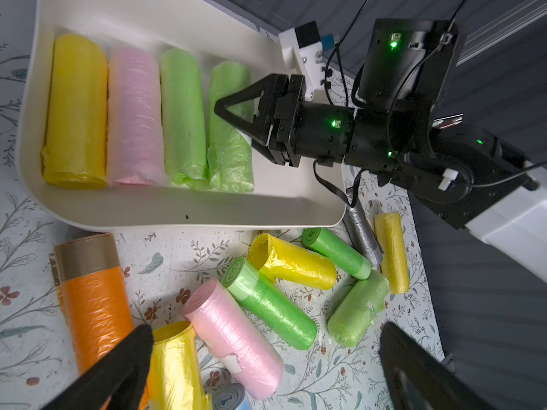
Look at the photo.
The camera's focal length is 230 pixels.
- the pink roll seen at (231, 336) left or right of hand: left
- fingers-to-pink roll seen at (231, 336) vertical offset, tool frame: 13.5 centimeters down
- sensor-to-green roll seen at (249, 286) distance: 27.2 centimeters
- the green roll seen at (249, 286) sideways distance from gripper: 1.7 centimeters left
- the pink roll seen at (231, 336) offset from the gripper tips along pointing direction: 9.4 centimeters
